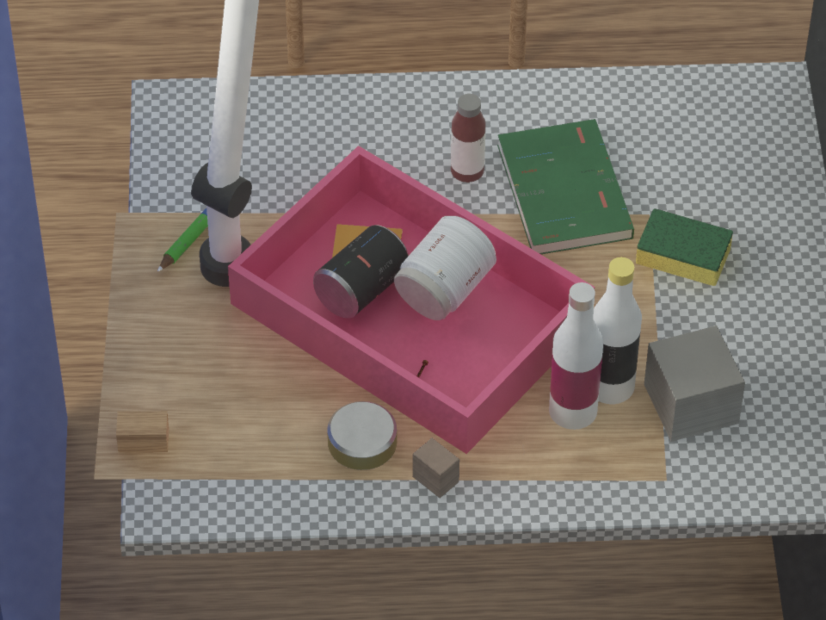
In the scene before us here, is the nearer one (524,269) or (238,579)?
(524,269)

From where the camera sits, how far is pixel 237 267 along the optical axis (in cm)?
371.1

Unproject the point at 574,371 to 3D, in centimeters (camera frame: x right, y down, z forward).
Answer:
(19.4, 7.4, 355.8)

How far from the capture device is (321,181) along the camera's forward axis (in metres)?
3.802

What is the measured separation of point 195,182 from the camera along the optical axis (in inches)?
144.63

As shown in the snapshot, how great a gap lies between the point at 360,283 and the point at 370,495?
0.280 metres

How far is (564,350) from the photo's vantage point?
3541mm

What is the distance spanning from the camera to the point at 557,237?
3.815m

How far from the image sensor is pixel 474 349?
3723 millimetres

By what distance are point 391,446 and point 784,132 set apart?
0.753m

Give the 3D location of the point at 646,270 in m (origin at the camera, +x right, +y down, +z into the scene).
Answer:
(0.301, -0.050, 3.808)

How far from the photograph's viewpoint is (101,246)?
4.841 m

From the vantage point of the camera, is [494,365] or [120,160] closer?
[494,365]

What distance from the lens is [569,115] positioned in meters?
3.977

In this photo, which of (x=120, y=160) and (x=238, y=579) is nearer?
(x=238, y=579)

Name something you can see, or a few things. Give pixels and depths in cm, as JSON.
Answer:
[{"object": "marker", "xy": [185, 240], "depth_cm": 381.4}]

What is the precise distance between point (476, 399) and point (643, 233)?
0.370 m

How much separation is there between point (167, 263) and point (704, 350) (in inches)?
27.68
